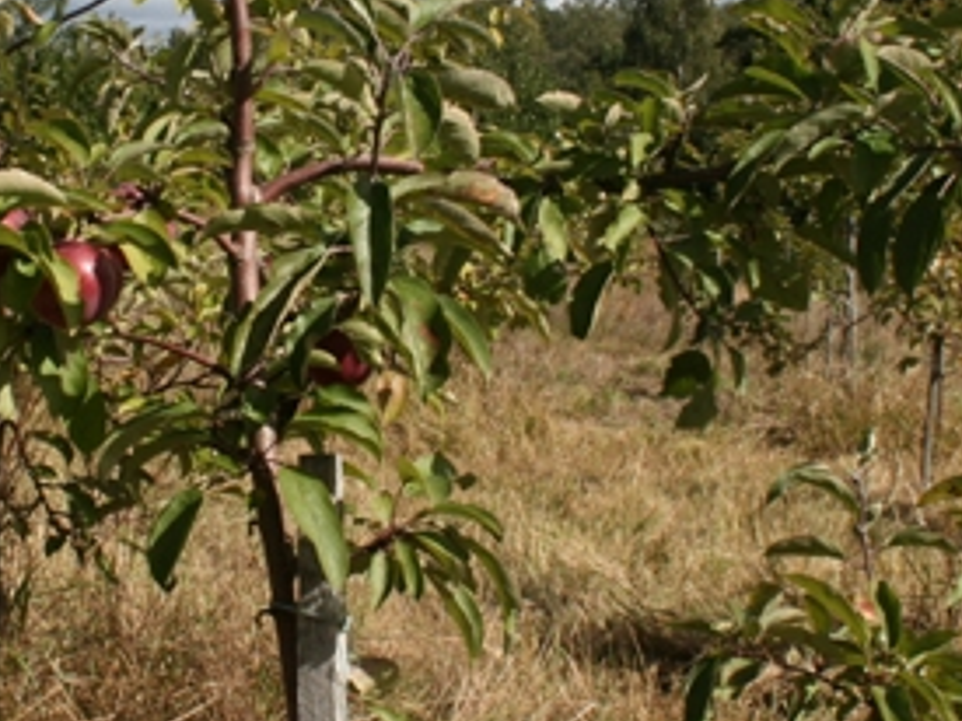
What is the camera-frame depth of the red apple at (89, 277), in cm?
135.9
